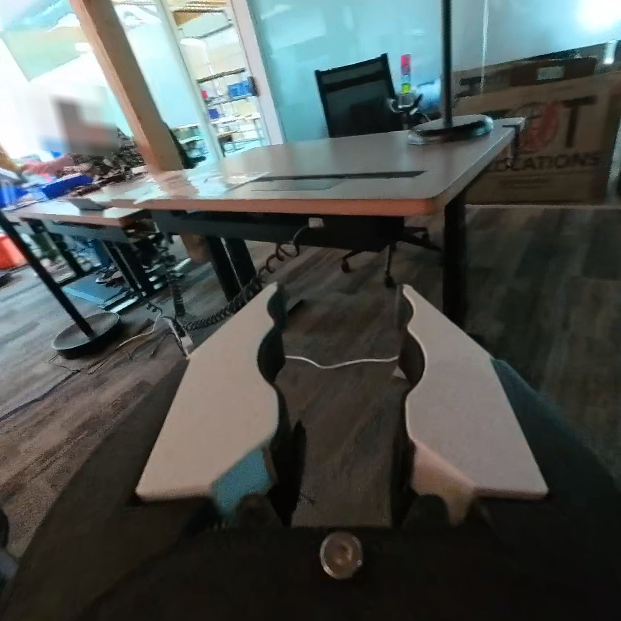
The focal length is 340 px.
Question: Find the distance between the surface at <575, 88> and the camera.
Answer: About 7 feet

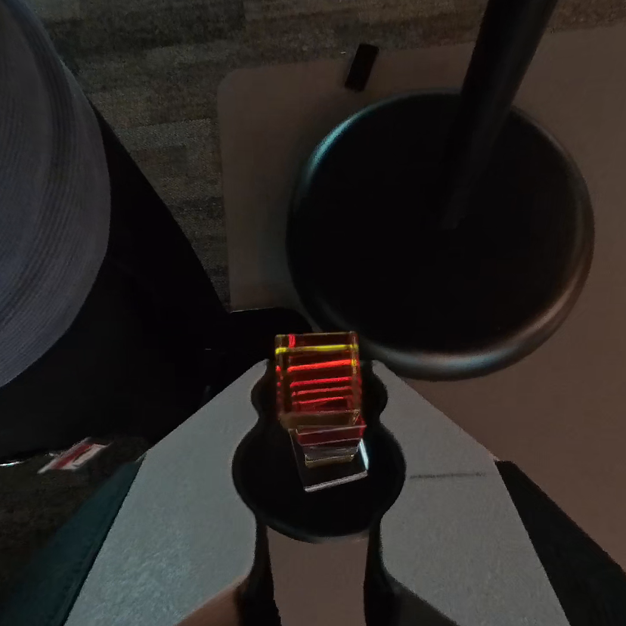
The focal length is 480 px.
Question: Find the distance between the surface at <190, 129> and the camera.
Answer: About 5 feet

